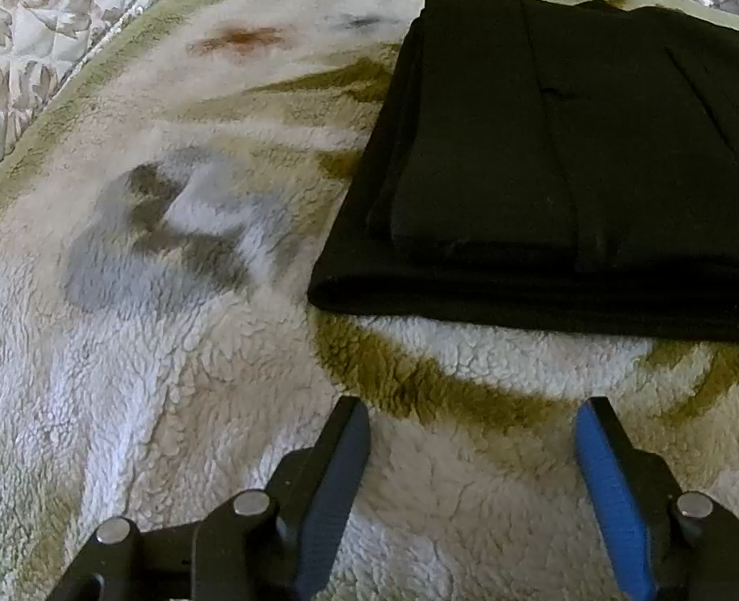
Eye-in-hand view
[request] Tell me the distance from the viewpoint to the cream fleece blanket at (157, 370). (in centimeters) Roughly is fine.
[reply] Approx. 13 cm
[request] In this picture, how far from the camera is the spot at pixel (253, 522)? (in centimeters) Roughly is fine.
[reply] Approx. 8 cm
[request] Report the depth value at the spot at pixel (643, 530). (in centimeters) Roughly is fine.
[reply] Approx. 6 cm
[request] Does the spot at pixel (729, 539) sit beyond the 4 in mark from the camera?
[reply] No
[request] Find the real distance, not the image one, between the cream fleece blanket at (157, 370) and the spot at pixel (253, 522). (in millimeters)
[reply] Approx. 72 mm
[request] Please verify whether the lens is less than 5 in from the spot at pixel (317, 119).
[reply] No
